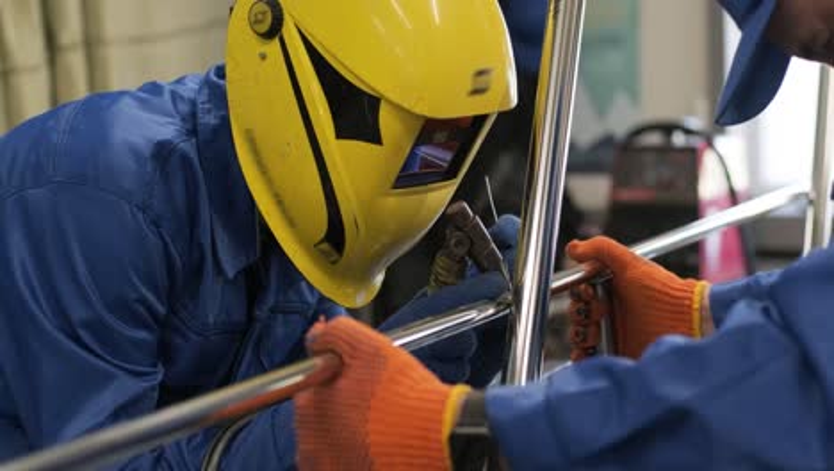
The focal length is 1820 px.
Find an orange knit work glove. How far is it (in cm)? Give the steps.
Position in the image: (631, 300)
Opposite edges: (576, 289), (699, 316)
Size in the image = √((699 - 576)² + (316 - 289)²) = 126 px
Physical size ≈ 11.2 cm
Distance = focal length · physical size / size in the image = 1820 · 11.2 / 126 = 161.8 cm
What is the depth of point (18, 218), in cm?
155.1
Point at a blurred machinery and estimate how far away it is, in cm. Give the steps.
Position in the image: (678, 198)
Opposite edges: (629, 132), (733, 279)
Size in the image = √((733 - 629)² + (279 - 132)²) = 180 px
Physical size ≈ 33.1 cm
Distance = focal length · physical size / size in the image = 1820 · 33.1 / 180 = 334.7 cm
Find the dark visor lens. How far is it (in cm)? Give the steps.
Position in the image: (439, 150)
Opposite edges: (394, 186), (483, 116)
Size in the image = √((483 - 394)² + (186 - 116)²) = 113 px
Physical size ≈ 9.8 cm
Distance = focal length · physical size / size in the image = 1820 · 9.8 / 113 = 157.8 cm
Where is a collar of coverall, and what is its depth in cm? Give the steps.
Position in the image: (225, 179)
Opposite edges: (207, 72), (239, 270)
Size in the image = √((239 - 207)² + (270 - 72)²) = 201 px
Physical size ≈ 18.1 cm
Distance = focal length · physical size / size in the image = 1820 · 18.1 / 201 = 163.9 cm
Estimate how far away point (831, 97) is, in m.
1.916
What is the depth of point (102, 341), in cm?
154.9
